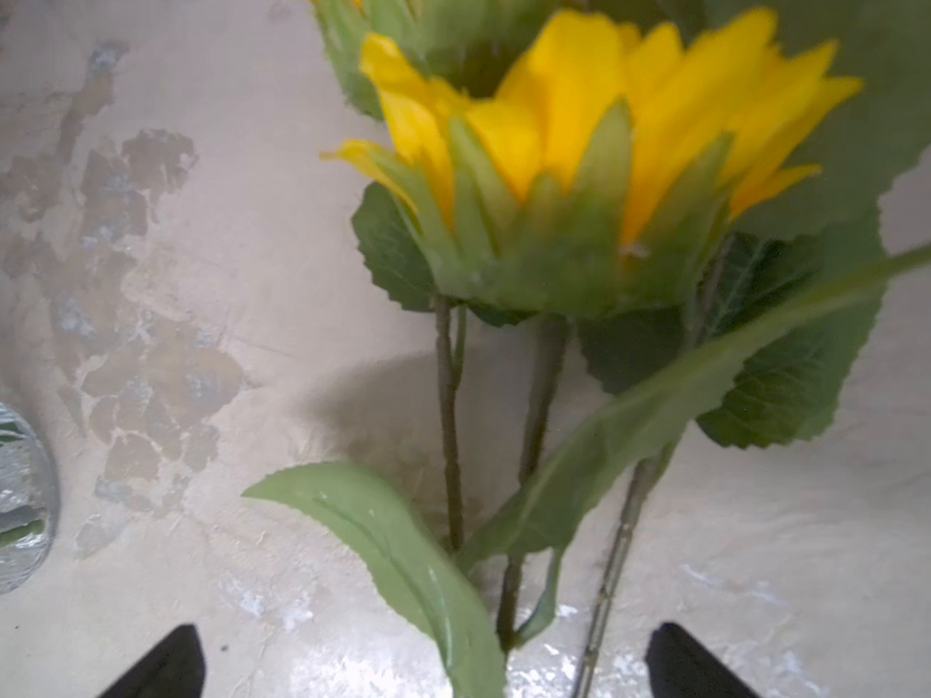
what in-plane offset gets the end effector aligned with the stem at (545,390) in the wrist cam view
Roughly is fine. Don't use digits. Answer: thirty-six millimetres right; nineteen millimetres up
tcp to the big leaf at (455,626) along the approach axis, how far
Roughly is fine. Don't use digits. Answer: eighteen millimetres
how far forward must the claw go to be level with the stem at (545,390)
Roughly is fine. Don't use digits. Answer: seventy-two millimetres
